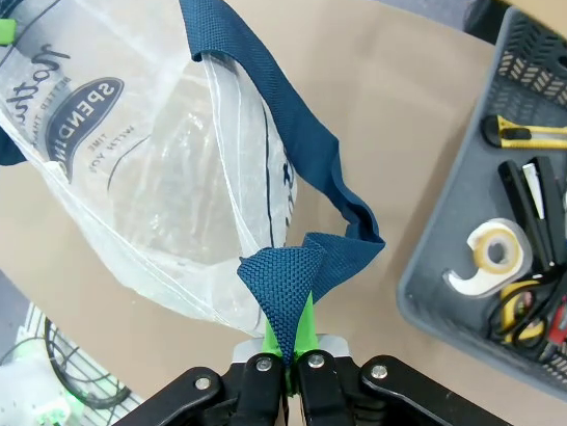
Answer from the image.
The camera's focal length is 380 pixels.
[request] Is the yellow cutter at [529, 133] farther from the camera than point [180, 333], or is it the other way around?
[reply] point [180, 333]
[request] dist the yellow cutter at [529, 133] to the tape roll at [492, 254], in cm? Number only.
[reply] 14.4
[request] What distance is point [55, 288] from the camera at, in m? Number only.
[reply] 0.501
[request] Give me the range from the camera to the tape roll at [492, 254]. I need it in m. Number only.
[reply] 0.365
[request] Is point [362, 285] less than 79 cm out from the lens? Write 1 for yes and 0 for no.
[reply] 1
